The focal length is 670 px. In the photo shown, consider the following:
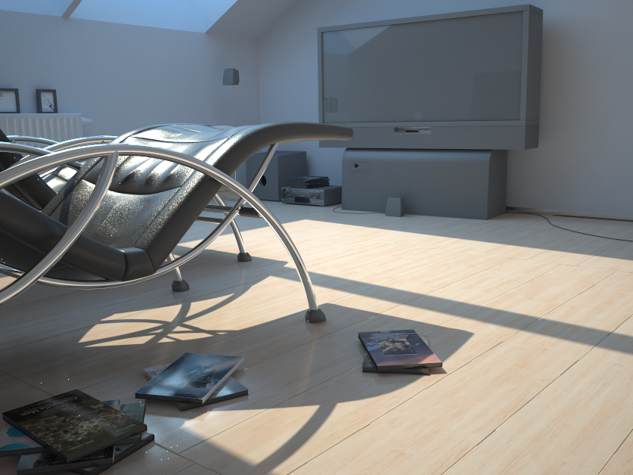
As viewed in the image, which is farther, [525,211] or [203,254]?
[525,211]

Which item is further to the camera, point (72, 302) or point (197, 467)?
point (72, 302)

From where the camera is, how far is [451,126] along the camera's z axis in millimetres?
4819

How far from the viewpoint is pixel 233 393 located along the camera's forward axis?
5.81ft

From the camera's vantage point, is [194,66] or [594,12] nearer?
[594,12]

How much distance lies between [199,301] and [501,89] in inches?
112

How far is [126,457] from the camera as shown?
57.8 inches

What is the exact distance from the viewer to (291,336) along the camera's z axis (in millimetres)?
2265

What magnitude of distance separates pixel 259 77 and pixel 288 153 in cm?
99

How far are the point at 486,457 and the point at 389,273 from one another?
68.8 inches

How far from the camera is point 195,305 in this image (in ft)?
8.77

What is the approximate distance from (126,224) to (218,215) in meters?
3.14

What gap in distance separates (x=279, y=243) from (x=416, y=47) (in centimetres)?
194

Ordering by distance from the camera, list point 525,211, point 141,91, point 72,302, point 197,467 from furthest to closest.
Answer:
point 141,91, point 525,211, point 72,302, point 197,467

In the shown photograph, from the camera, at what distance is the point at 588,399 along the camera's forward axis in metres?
1.73

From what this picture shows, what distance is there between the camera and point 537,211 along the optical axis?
498 cm

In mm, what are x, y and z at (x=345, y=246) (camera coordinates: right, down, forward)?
(165, 50, 3857)

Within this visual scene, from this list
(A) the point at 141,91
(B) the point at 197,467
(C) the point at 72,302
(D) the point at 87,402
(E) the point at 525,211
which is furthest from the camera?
(A) the point at 141,91

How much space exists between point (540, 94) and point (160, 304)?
3363mm

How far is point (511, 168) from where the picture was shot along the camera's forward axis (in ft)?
16.6

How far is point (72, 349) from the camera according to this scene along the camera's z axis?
85.8 inches

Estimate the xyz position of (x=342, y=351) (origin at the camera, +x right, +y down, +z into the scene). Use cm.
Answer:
(8, 36, 212)

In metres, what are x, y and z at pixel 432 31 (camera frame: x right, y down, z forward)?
(0.83, -1.48, 4.81)
